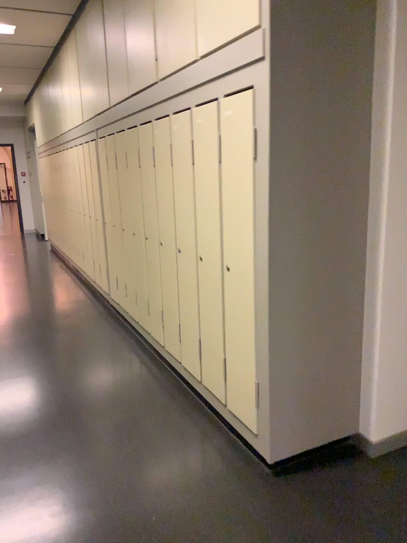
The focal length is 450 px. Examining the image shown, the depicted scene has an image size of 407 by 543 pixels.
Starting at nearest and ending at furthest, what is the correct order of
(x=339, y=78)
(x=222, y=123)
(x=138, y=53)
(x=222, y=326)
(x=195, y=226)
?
(x=339, y=78)
(x=222, y=123)
(x=222, y=326)
(x=195, y=226)
(x=138, y=53)

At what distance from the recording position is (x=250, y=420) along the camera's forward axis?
2.24 meters

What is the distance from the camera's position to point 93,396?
2.94 m

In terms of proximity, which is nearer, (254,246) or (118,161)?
(254,246)

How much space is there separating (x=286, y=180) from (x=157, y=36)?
147 cm

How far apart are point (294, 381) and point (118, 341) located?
7.15ft

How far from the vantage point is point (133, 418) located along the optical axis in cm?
267

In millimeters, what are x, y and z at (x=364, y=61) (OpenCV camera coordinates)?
(690, -869, 1914)

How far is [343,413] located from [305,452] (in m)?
0.27

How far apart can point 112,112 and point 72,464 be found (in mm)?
2665

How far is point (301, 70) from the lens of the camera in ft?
5.98

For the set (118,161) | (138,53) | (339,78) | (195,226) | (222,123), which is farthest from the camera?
(118,161)

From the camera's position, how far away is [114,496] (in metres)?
2.03

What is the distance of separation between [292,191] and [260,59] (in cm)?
54

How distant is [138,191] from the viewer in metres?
3.41

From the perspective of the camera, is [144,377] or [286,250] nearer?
[286,250]

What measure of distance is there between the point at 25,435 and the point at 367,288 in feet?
6.56

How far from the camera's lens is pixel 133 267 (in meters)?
3.76

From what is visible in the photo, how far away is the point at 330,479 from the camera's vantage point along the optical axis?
2.10 meters

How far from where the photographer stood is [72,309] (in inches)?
189

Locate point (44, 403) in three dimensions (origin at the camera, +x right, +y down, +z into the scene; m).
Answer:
(-1.01, 0.88, 2.87)

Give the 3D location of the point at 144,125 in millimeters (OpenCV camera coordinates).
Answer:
(-413, -990, 3170)

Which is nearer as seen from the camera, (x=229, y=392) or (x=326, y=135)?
(x=326, y=135)
